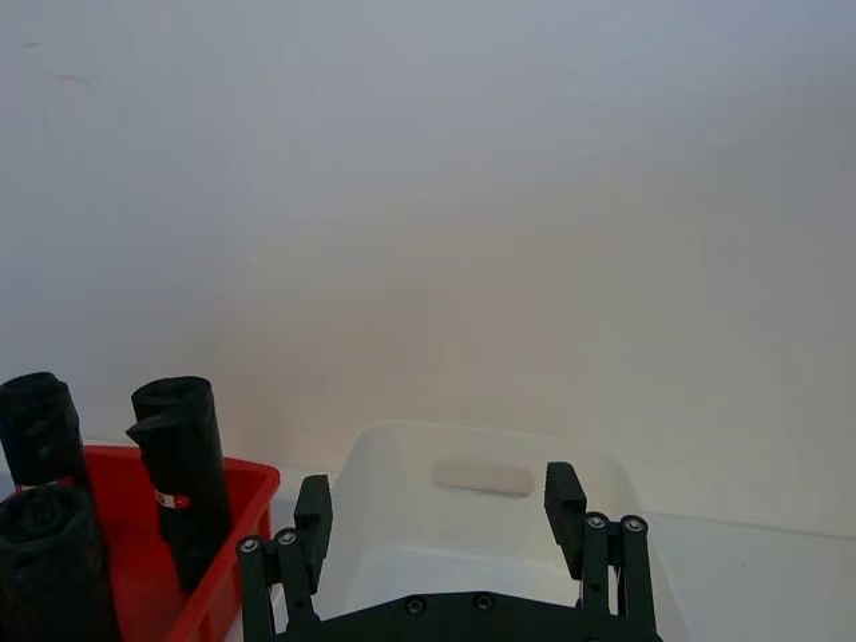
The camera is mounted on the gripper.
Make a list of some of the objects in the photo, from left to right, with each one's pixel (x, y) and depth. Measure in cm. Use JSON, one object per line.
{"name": "black plastic bag roll", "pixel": [40, 439], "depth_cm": 33.1}
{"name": "black plastic bag roll", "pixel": [55, 585], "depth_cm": 22.1}
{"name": "red plastic bin", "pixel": [150, 603], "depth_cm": 37.5}
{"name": "black plastic bag roll", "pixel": [175, 432], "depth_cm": 32.2}
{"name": "white plastic bin", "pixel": [420, 508], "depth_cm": 41.9}

